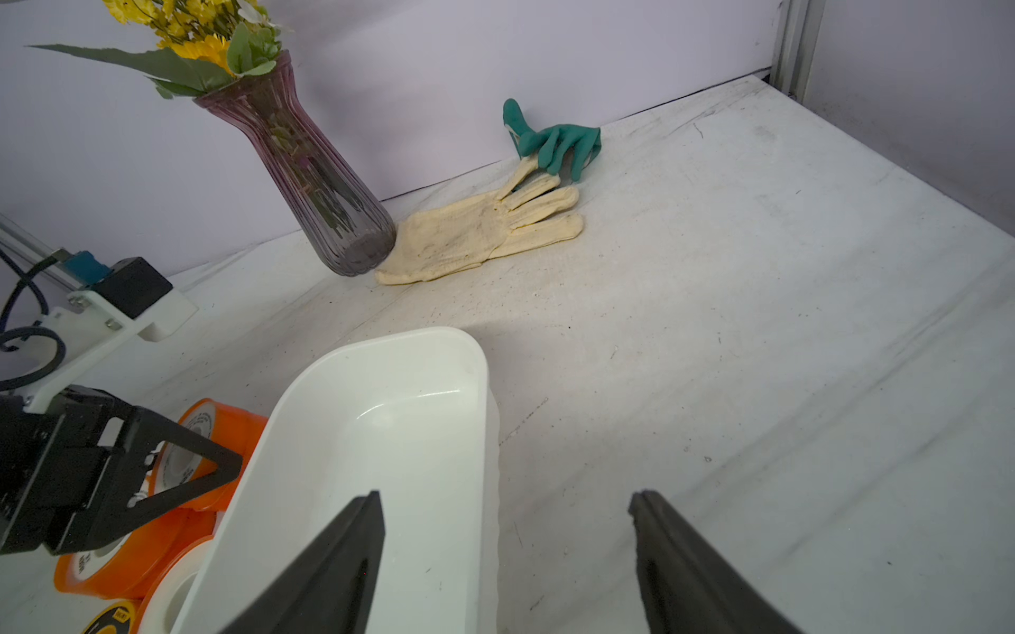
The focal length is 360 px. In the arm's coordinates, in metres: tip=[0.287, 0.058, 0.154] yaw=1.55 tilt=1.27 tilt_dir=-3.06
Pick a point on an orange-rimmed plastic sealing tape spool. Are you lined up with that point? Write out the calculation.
Orange-rimmed plastic sealing tape spool: pixel (223, 423)
Going straight down, the gripper lands at: (584, 605)
Error right in the image ≈ -0.238 m
Error up in the image ≈ 0.098 m
Image right, in the arm's axes = (cos(yaw), sin(yaw)) = (cos(1.55), sin(1.55)) = (0.021, 1.000)
Image up, in the arm's axes = (-sin(yaw), cos(yaw)) = (-1.000, 0.021)
Move = error right * image right + error up * image up = -0.238 * (0.021, 1.000) + 0.098 * (-1.000, 0.021) = (-0.103, -0.236) m
Target = tip + move = (0.287, 0.058) + (-0.103, -0.236) = (0.184, -0.178) m
Distance to move = sqrt((-0.103)^2 + (-0.236)^2) = 0.257 m
Lined up (within 0.02 m)? 0.257 >= 0.02, so no
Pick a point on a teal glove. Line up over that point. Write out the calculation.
Teal glove: pixel (555, 139)
Going straight down, the gripper lands at: (584, 605)
Error right in the image ≈ 0.040 m (measured parallel to the ground, though from here the point appears left of the landing spot)
Error up in the image ≈ 0.388 m
Image right, in the arm's axes = (cos(yaw), sin(yaw)) = (cos(1.55), sin(1.55)) = (0.021, 1.000)
Image up, in the arm's axes = (-sin(yaw), cos(yaw)) = (-1.000, 0.021)
Move = error right * image right + error up * image up = 0.040 * (0.021, 1.000) + 0.388 * (-1.000, 0.021) = (-0.387, 0.048) m
Target = tip + move = (0.287, 0.058) + (-0.387, 0.048) = (-0.100, 0.106) m
Distance to move = sqrt((-0.387)^2 + 0.048^2) = 0.390 m
Lined up before the move (within 0.02 m)? 0.390 >= 0.02, so no
